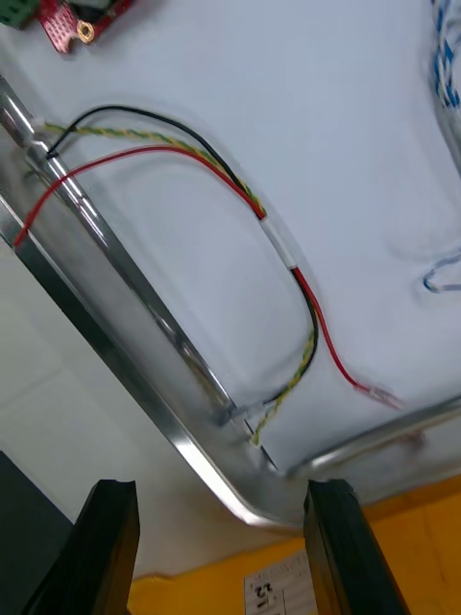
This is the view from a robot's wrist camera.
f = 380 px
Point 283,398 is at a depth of 185 mm.
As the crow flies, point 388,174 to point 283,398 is 109 mm.
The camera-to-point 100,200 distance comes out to 161 mm.
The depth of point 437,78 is 129 mm.
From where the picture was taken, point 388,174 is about 142 mm away.
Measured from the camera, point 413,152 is 138 mm away.
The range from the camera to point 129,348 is 156 mm.
